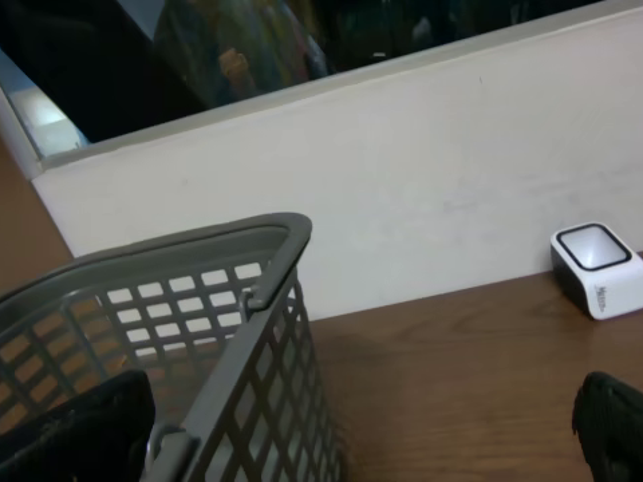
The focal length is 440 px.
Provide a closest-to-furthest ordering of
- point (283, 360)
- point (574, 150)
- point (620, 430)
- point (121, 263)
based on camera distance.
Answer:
point (620, 430) < point (283, 360) < point (121, 263) < point (574, 150)

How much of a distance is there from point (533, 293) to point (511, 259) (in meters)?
0.066

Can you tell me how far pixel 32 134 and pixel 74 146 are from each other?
0.199ft

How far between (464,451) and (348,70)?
1.800ft

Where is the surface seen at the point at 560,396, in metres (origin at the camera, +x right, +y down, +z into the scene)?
(0.255, 0.167, 0.441)

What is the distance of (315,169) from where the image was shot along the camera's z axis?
2.111ft

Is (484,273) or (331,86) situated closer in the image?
(331,86)

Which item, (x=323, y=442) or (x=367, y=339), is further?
(x=367, y=339)

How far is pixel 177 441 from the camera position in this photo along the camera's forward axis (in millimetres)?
167

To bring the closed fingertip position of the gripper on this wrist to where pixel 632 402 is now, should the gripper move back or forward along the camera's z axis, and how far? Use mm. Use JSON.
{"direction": "back", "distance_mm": 24}

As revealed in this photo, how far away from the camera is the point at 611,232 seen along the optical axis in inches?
21.73

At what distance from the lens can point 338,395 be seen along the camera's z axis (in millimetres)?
549

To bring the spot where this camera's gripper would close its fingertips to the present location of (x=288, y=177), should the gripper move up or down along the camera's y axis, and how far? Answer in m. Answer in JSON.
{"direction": "up", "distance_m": 0.128}

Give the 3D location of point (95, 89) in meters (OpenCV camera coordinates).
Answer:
(-0.352, -0.239, 0.712)

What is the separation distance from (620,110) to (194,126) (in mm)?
605

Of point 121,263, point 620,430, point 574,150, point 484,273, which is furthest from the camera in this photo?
point 484,273

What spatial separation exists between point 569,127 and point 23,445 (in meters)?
0.672

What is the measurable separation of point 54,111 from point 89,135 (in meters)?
0.057

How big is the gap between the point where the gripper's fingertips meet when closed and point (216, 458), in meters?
0.139

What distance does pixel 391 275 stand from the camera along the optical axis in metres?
0.690

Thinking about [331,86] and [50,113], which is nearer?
[331,86]

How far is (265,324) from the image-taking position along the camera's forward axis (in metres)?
0.235

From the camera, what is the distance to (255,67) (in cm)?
72.2

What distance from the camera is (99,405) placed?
0.270 ft

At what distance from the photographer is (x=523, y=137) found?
23.25 inches

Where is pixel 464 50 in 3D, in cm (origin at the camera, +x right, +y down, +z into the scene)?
(19.5, -26.1, 57.7)

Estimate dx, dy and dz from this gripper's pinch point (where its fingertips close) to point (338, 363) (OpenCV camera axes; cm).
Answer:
(1.7, 13.8, 51.5)
